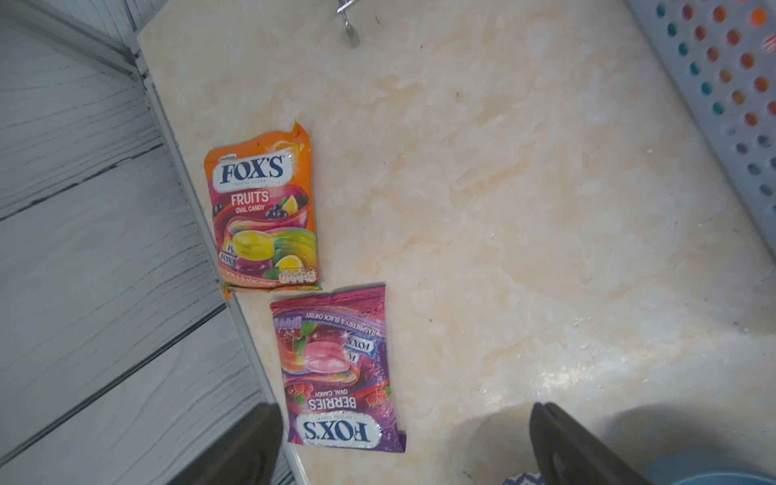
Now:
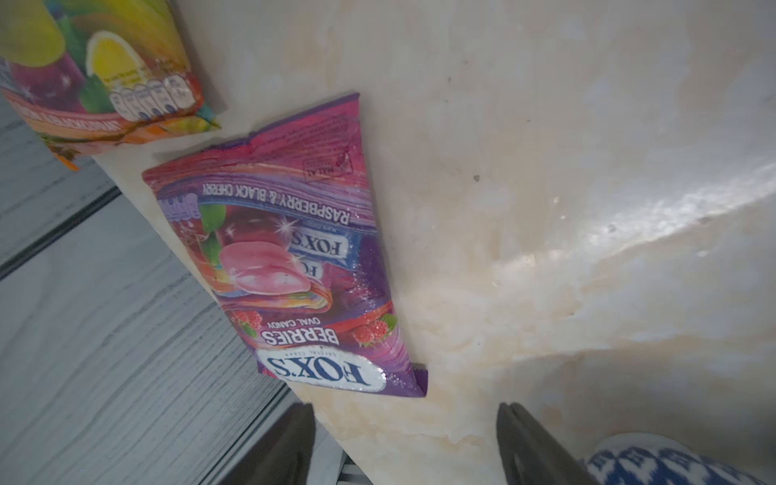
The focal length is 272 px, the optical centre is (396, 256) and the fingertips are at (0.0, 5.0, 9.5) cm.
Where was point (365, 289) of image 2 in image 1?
[378, 369]
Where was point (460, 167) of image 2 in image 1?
[424, 315]
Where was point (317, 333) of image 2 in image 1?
[343, 401]
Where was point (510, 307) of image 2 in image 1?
[450, 386]
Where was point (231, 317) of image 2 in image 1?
[290, 390]
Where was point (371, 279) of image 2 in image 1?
[381, 364]
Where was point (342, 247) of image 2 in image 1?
[370, 346]
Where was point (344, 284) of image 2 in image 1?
[368, 366]
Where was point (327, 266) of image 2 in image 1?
[361, 355]
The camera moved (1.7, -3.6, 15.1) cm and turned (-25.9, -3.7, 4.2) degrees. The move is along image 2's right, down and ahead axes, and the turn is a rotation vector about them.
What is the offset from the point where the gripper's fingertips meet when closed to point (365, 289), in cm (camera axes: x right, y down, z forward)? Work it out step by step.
In image 1: (378, 369)
Lens distortion: small, but non-square pixels can throw off triangulation
Estimated depth ≈ 12.9 cm
Right of the camera = (x − centre x) × depth / focal length = (365 − 396) × 12.9 / 272 = -1.5 cm
Down from the camera = (y − centre y) × depth / focal length = (289 − 256) × 12.9 / 272 = 1.6 cm
From the fingertips = (right, down, depth) − fingertips = (-1.5, 1.6, 12.9) − (0.0, 5.0, 9.5) = (-1.5, -3.4, 3.4) cm
Between the fingers? no
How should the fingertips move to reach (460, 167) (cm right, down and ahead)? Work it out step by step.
In image 1: (424, 315)
Lens distortion: small, but non-square pixels can throw off triangulation
Estimated depth ≈ 11.0 cm
Right of the camera ≈ 2.6 cm
Down from the camera ≈ -3.4 cm
From the fingertips = (right, down, depth) − fingertips = (2.6, -3.4, 11.0) − (0.0, 5.0, 9.5) = (2.6, -8.4, 1.5) cm
Between the fingers? no
